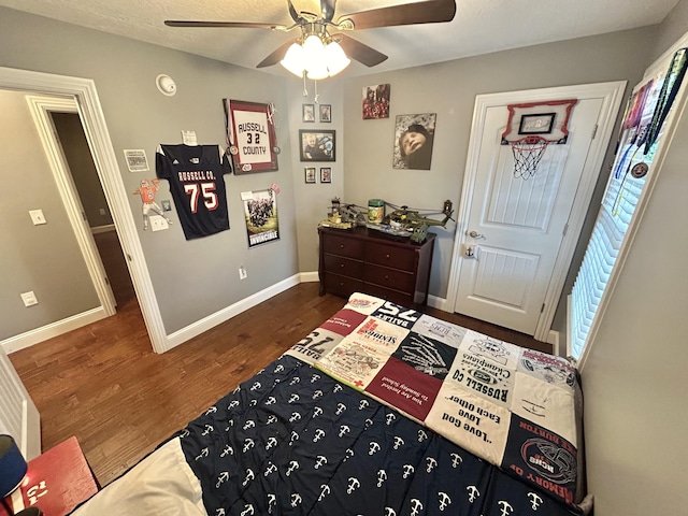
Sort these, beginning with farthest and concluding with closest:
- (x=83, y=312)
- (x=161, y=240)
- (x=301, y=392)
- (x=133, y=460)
(x=83, y=312), (x=161, y=240), (x=133, y=460), (x=301, y=392)

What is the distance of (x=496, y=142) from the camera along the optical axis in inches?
88.9

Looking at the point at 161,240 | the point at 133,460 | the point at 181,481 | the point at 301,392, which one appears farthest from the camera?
the point at 161,240

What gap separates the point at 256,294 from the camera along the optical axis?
10.1ft

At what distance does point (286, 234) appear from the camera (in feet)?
10.6

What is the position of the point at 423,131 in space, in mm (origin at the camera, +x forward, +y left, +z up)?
(2562, -750, 1199)

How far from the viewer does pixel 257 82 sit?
256 centimetres

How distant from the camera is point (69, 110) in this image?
242 cm

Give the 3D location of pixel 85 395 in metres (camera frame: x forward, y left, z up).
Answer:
(1.93, 1.85, -0.98)

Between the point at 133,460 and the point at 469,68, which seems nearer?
the point at 133,460

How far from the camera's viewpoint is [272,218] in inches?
119

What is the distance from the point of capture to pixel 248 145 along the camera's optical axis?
8.47 feet

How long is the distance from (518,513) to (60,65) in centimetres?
303

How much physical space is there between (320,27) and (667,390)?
184cm

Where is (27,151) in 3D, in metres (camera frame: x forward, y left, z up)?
(2.24, 2.63, 0.89)

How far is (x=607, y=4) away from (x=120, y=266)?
5446 millimetres

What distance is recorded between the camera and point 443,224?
2.52 meters

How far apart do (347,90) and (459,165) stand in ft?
4.61

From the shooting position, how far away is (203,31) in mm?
1729

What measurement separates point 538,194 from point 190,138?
2870mm

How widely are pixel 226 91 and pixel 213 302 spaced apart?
6.37 feet

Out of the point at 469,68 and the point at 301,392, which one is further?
the point at 469,68

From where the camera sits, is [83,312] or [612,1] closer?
[612,1]
